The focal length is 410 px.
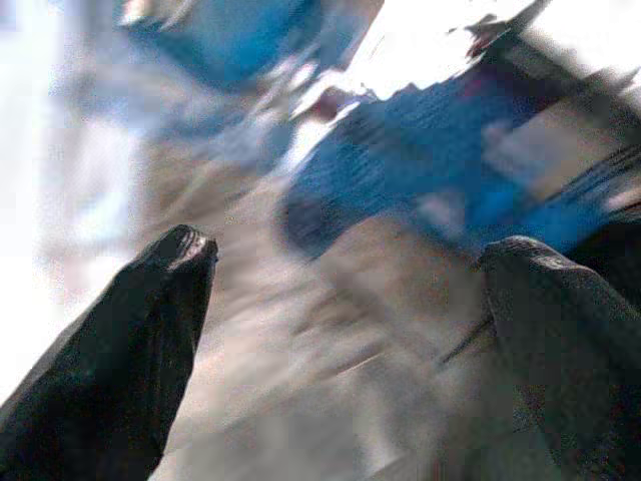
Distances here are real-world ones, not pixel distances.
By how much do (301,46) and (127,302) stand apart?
118.8 cm

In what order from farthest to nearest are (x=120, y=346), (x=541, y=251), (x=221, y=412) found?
(x=221, y=412)
(x=541, y=251)
(x=120, y=346)

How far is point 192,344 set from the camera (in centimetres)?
8.4

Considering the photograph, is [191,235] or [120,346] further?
[191,235]

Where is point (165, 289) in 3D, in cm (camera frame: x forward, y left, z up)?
(6.9, 2.6, -0.9)

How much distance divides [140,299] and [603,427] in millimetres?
75

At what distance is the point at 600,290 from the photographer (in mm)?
69

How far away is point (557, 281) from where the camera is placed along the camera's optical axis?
0.234 feet

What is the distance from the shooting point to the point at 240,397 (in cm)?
90.1

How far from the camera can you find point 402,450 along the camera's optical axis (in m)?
0.984

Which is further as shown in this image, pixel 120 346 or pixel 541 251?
pixel 541 251

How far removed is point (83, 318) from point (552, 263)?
83 millimetres

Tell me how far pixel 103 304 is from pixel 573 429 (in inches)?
3.20

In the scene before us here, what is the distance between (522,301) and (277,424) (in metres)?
0.918

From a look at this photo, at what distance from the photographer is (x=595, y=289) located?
0.069 meters

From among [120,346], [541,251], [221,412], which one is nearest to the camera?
[120,346]

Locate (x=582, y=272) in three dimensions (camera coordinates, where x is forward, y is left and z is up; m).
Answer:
(0.073, -0.048, -0.006)

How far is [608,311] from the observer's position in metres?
0.065

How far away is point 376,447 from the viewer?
958 mm

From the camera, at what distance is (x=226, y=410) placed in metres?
0.871

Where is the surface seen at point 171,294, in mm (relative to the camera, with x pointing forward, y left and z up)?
(71, 26, -10)
